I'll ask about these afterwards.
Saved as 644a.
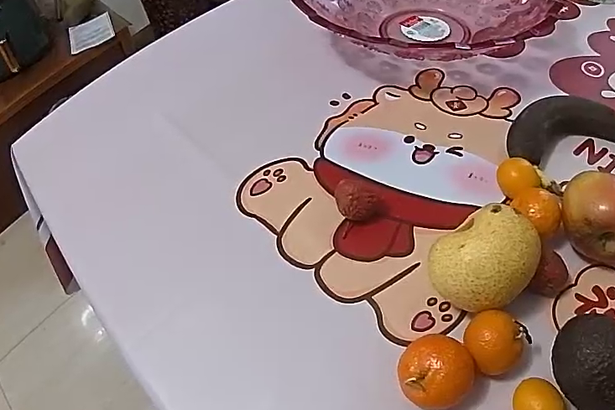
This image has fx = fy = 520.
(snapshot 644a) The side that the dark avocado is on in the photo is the right.
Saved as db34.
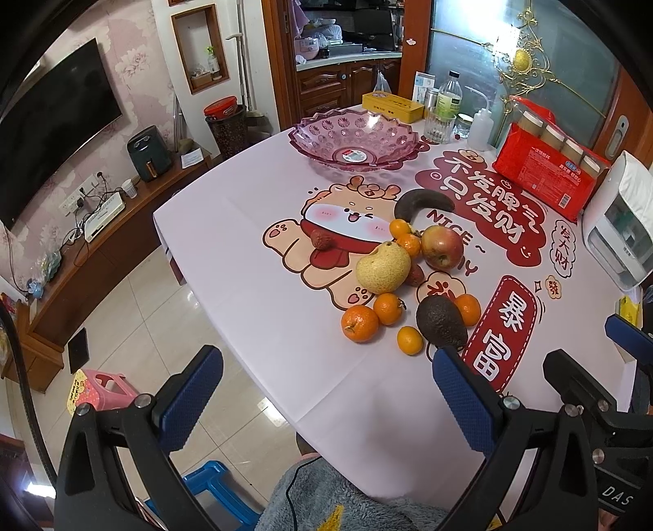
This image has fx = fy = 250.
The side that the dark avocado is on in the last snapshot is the right.
